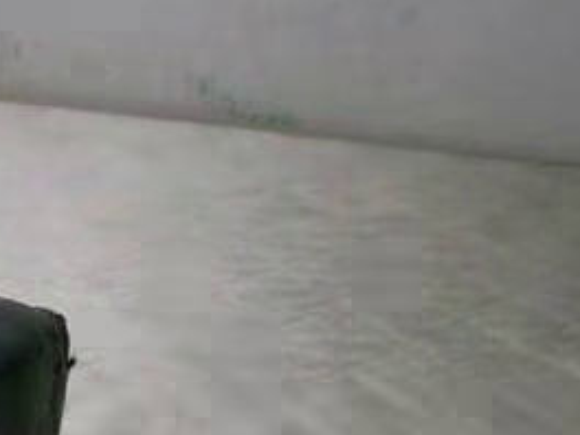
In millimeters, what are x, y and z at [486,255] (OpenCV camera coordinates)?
(239, 48, 1087)

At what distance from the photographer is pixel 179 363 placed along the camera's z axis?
2.686 ft

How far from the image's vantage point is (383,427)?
76.5cm

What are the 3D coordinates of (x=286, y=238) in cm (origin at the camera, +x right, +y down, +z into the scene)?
(-0.4, 2.7, 106.9)

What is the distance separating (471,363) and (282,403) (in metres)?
0.21

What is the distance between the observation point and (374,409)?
2.580 ft

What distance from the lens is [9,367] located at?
0.263ft

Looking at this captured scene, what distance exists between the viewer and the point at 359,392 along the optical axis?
31.79 inches

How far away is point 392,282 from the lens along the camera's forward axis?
1.00 meters

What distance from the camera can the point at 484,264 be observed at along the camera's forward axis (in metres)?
1.07

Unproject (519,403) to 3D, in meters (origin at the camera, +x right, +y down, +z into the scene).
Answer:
(0.213, 0.173, 0.821)

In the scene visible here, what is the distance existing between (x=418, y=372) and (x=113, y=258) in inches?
14.09

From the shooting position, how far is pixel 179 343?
33.23 inches

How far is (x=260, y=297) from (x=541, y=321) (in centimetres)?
30.4

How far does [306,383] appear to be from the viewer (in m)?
0.81
